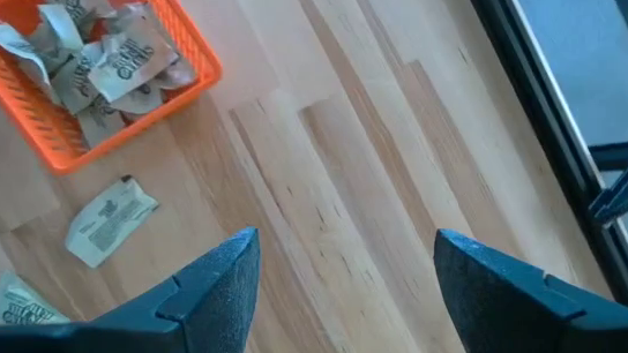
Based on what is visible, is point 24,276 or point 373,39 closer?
point 24,276

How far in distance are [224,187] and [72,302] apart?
12.9cm

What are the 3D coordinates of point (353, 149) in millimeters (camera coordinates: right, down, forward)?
(32, -22, 298)

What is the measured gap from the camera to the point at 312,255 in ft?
0.943

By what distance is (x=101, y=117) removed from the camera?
250 millimetres

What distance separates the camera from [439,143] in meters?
0.311

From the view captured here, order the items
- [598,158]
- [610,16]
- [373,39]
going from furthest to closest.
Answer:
[610,16] → [598,158] → [373,39]

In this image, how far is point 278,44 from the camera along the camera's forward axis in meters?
0.290

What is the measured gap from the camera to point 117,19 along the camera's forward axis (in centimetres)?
25.9

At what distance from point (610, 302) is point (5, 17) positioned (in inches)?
13.73

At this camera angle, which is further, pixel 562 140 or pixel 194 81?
pixel 562 140

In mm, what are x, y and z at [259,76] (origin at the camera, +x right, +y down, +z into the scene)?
(-42, -76, 286)

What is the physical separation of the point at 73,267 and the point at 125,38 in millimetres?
160

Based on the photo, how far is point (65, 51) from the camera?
0.785 feet

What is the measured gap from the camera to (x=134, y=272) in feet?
0.866

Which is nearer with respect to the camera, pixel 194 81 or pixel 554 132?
pixel 194 81

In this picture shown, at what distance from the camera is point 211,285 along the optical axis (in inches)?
2.79

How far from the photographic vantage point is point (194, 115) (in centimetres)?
27.6

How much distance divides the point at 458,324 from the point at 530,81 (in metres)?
0.289

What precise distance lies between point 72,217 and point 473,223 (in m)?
0.308

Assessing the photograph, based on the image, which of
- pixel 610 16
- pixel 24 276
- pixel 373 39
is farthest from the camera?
pixel 610 16

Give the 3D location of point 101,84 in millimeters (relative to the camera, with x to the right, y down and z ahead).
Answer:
(-130, -56, 229)

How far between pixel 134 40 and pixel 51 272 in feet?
0.549
